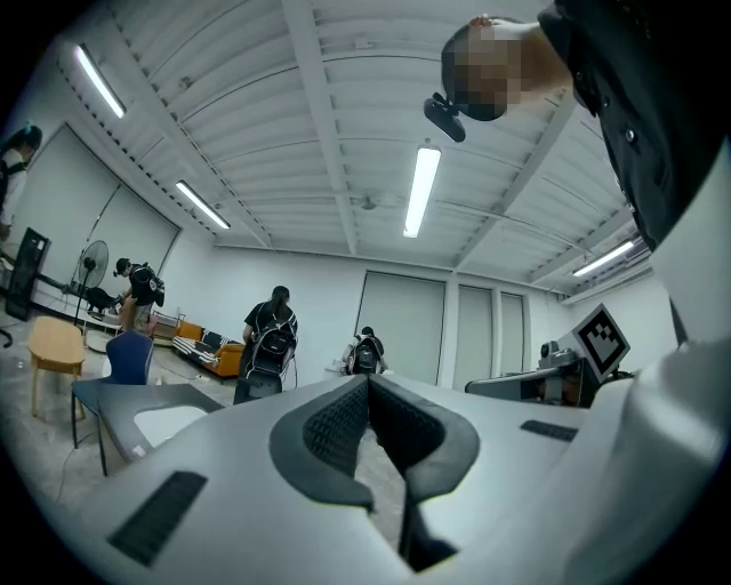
The camera's distance to the point at (231, 270) is greater than its distance to the point at (441, 363) by sixty-one centimetres.
The straight-line distance between the point at (362, 248) and the point at (251, 227) is two hundred thirteen centimetres.
The range from the camera to the point at (251, 227) is two hundred seventy-seven centimetres.
